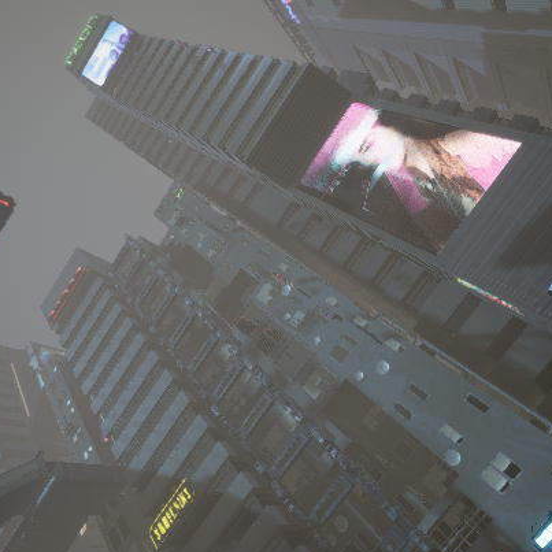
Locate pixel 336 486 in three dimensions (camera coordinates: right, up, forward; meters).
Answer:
(3.58, -12.75, 25.50)

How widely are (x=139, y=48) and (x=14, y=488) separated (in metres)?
55.9

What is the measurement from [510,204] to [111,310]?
119ft

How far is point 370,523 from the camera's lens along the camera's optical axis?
1032 inches

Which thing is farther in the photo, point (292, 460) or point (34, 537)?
point (34, 537)

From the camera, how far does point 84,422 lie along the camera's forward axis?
1691 inches

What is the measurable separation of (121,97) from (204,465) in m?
48.8

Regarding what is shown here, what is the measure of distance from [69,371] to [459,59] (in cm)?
6188

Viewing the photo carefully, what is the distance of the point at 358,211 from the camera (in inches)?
1893

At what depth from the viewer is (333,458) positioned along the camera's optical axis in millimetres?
28188

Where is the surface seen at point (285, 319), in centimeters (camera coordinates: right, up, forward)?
(67, -362, 3479)

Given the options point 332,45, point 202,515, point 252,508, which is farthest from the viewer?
point 332,45

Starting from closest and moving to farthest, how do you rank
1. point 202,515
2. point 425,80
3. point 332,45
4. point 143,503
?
point 202,515, point 143,503, point 425,80, point 332,45

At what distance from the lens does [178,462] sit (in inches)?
1247

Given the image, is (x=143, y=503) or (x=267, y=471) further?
(x=143, y=503)

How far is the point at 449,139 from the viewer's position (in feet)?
112

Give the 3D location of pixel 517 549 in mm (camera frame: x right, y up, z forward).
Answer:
(11859, -13584, 21156)

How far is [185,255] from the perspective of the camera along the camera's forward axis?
4680 centimetres

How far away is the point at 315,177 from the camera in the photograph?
59.7 m

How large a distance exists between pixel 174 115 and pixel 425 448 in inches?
1589

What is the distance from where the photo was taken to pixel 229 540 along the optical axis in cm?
2716

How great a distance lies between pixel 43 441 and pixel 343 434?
1872 inches

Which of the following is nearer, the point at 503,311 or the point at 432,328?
the point at 503,311
